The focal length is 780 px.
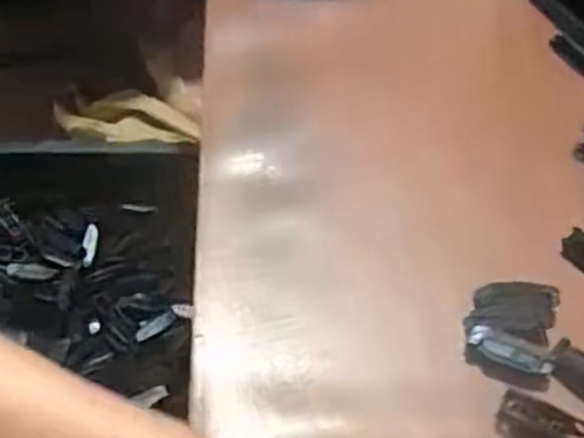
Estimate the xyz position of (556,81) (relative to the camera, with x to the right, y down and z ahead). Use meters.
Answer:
(0.198, -0.103, 0.584)

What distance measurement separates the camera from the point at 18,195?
922 millimetres

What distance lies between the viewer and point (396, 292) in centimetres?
47.8

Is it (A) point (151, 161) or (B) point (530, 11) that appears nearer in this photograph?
(B) point (530, 11)

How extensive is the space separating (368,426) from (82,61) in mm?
877

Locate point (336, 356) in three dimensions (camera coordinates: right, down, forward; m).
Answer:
(0.025, 0.079, 0.443)

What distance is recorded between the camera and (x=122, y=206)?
0.935m

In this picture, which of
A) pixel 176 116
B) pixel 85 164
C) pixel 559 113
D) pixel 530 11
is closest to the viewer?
pixel 559 113

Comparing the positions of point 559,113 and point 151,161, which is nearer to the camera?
point 559,113

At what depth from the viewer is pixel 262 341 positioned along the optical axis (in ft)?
1.449

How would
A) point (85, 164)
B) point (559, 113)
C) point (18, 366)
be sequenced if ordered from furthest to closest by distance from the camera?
1. point (85, 164)
2. point (559, 113)
3. point (18, 366)

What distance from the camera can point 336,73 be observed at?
0.585m

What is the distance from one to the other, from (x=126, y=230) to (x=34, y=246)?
107 mm

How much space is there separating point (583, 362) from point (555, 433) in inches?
1.88

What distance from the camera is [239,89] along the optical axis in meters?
0.564

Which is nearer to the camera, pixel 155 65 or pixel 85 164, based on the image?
pixel 85 164

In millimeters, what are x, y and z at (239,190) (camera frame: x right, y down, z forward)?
(-33, -18, 499)

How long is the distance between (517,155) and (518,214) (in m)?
0.048

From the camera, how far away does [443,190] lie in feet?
1.733

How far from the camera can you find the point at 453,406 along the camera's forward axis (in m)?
0.432

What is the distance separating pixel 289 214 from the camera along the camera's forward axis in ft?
1.640

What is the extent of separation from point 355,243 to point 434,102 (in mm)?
137

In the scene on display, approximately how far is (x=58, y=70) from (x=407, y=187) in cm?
78.2
